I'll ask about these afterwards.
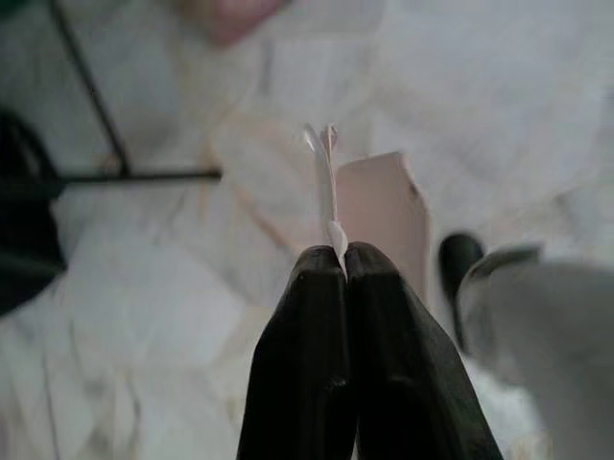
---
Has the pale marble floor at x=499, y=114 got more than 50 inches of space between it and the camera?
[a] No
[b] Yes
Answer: [a] No
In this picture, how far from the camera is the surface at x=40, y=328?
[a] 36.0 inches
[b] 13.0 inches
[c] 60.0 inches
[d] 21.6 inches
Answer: [a] 36.0 inches
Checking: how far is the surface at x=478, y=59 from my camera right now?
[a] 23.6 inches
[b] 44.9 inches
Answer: [a] 23.6 inches
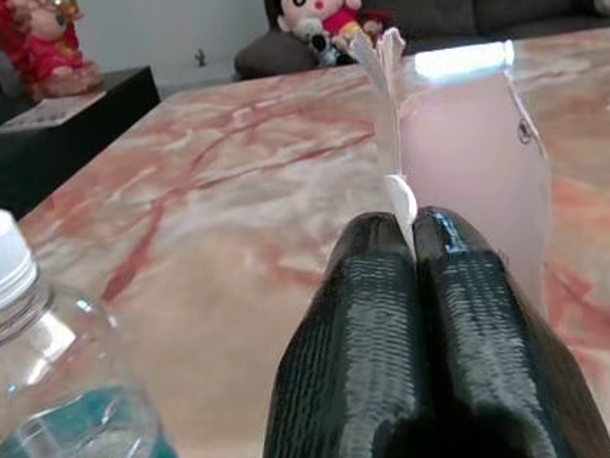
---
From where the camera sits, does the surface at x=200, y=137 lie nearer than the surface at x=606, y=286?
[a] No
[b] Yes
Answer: [a] No
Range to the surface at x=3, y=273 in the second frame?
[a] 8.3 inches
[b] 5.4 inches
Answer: [b] 5.4 inches
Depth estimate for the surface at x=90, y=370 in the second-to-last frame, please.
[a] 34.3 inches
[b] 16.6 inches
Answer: [a] 34.3 inches
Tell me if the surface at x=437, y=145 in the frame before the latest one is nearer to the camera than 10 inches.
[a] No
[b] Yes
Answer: [a] No
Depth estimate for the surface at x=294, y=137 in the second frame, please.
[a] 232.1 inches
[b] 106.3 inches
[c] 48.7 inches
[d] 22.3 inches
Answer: [d] 22.3 inches
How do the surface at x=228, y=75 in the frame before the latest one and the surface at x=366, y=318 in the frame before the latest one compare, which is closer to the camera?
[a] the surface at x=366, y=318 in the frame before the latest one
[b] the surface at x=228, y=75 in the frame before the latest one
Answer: [a] the surface at x=366, y=318 in the frame before the latest one
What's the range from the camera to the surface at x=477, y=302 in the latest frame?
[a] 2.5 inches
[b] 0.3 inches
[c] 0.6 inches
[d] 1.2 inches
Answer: [a] 2.5 inches
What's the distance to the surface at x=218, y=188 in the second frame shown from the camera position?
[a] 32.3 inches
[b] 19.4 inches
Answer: [b] 19.4 inches
